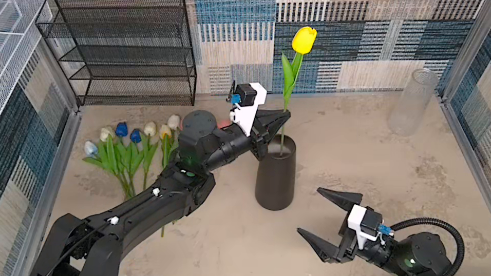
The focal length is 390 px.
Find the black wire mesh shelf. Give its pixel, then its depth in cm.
(114, 53), 113.9 cm
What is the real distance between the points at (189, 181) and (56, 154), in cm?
69.2
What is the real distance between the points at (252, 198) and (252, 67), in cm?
42.3
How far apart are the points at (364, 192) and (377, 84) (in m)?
0.422
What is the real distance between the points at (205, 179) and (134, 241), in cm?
17.2
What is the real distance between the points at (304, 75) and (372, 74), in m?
0.215
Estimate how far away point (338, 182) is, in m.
1.041
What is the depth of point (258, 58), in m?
1.181
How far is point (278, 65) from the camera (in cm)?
120.6
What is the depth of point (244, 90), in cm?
65.8
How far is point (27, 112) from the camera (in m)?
1.019
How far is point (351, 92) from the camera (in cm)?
129.5
